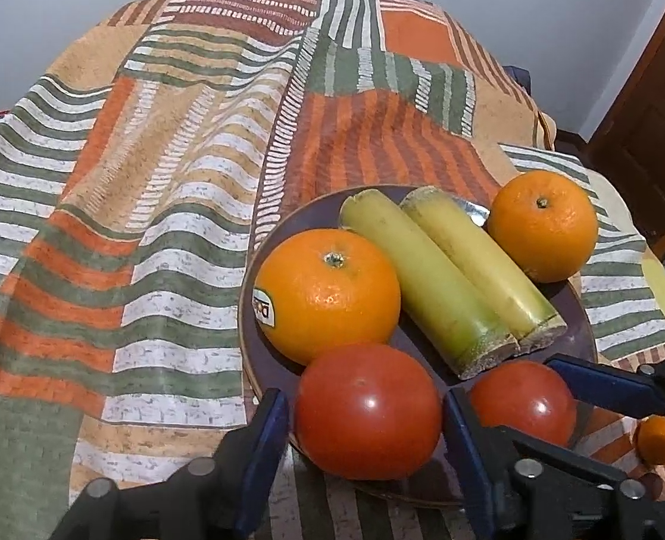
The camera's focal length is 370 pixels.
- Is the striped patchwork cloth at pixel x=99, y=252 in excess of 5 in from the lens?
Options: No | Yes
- Yes
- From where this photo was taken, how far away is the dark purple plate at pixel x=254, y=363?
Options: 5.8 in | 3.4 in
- 5.8 in
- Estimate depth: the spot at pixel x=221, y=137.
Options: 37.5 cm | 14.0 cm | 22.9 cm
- 22.9 cm
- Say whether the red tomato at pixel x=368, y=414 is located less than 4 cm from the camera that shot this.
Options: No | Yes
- No
